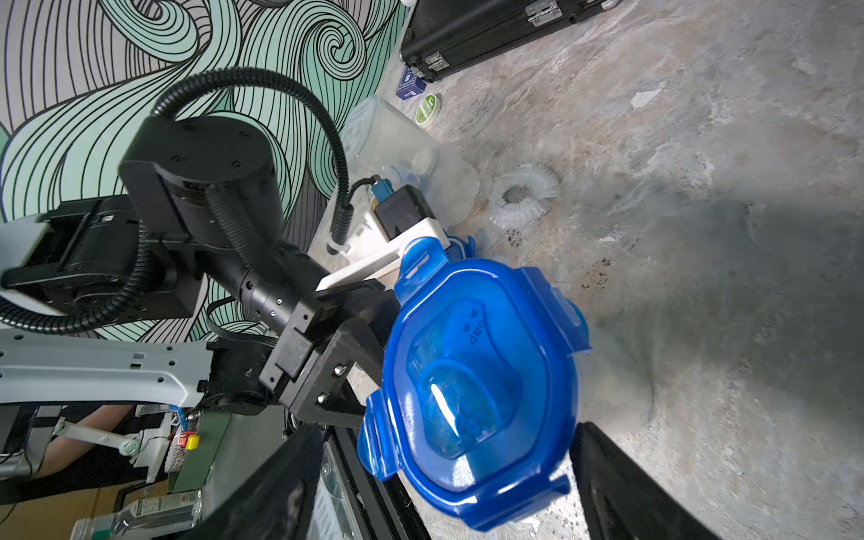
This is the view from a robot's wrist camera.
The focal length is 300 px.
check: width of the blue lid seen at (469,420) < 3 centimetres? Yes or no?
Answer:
no
